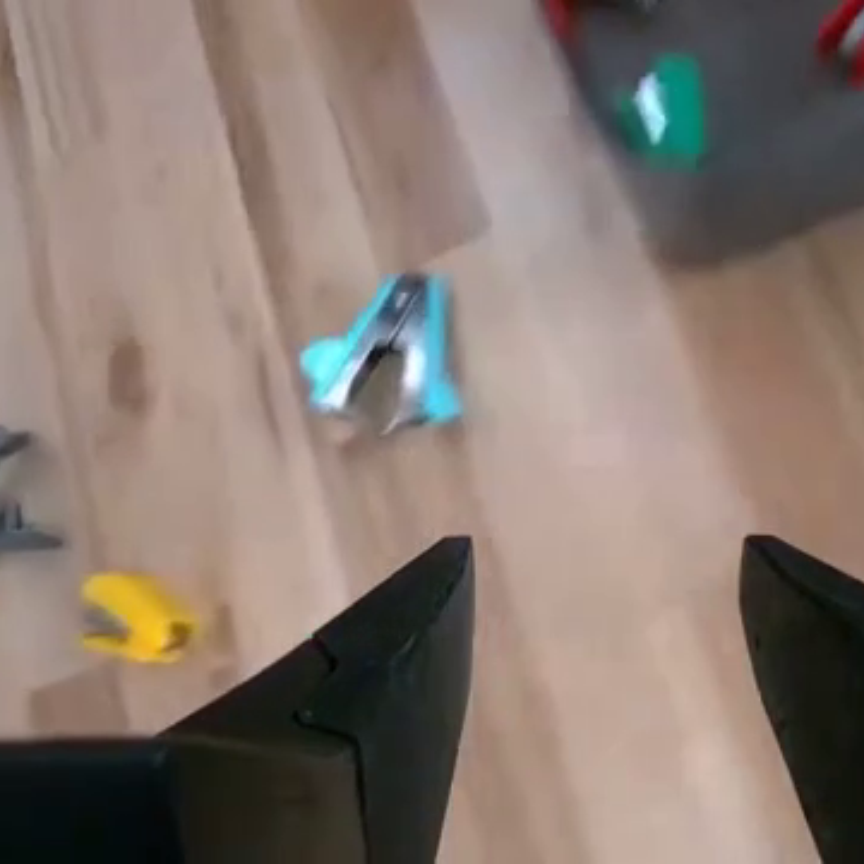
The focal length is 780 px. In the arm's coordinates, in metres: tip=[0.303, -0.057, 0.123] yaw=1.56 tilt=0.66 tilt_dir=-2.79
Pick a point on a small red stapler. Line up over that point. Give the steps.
Small red stapler: at (853, 39)
Going straight down, the gripper lands at: (700, 601)
Offset right in the picture ≈ 0.056 m
Offset up in the picture ≈ 0.166 m
Picture right, in the arm's axes = (cos(yaw), sin(yaw)) = (cos(1.56), sin(1.56)) = (0.011, 1.000)
Picture up, in the arm's axes = (-sin(yaw), cos(yaw)) = (-1.000, 0.011)
Move = offset right · picture right + offset up · picture up = 0.056 · (0.011, 1.000) + 0.166 · (-1.000, 0.011) = (-0.165, 0.058) m
New position = tip + move = (0.303, -0.057) + (-0.165, 0.058) = (0.138, 0.001) m
Length of the move = √((-0.165)² + 0.058²) = 0.175 m
Already lined up (within 0.02 m)? 0.175 ≥ 0.02, so no
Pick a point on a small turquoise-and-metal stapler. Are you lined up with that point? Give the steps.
Small turquoise-and-metal stapler: at (399, 325)
Going straight down, the gripper lands at: (700, 601)
Offset right in the picture ≈ -0.092 m
Offset up in the picture ≈ 0.090 m
Picture right, in the arm's axes = (cos(yaw), sin(yaw)) = (cos(1.56), sin(1.56)) = (0.011, 1.000)
Picture up, in the arm's axes = (-sin(yaw), cos(yaw)) = (-1.000, 0.011)
Move = offset right · picture right + offset up · picture up = -0.092 · (0.011, 1.000) + 0.090 · (-1.000, 0.011) = (-0.091, -0.091) m
New position = tip + move = (0.303, -0.057) + (-0.091, -0.091) = (0.212, -0.148) m
Length of the move = √((-0.091)² + (-0.091)²) = 0.129 m
Lined up (within 0.02 m)? 0.129 ≥ 0.02, so no
